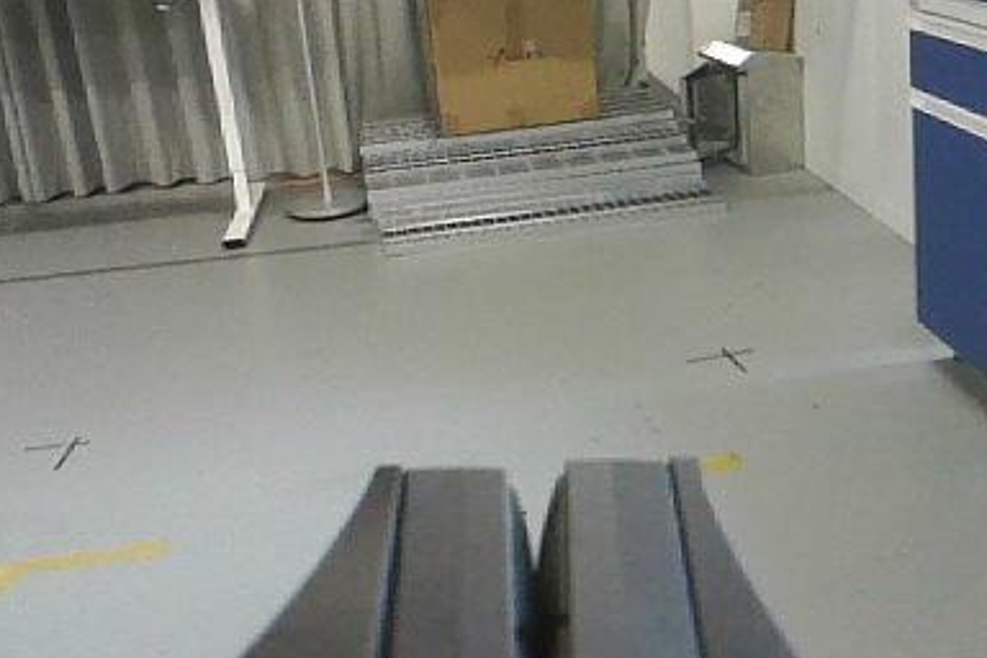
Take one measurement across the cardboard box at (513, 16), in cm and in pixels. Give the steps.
Physical size ≈ 50.0 cm
Edge pixels: (425, 16), (592, 16)
Apparent size = 592 - 425 = 167 px
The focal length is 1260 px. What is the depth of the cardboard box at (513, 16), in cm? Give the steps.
Distance from the camera = focal length * physical size / apparent size = 1260 * 50.0 / 167 = 377.2 cm
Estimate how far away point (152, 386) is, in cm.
271.9
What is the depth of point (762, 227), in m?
3.410
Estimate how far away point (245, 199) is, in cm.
388.3
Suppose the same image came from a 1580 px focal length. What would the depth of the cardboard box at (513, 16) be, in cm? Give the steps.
Distance from the camera = focal length * physical size / apparent size = 1580 * 50.0 / 167 = 473.1 cm
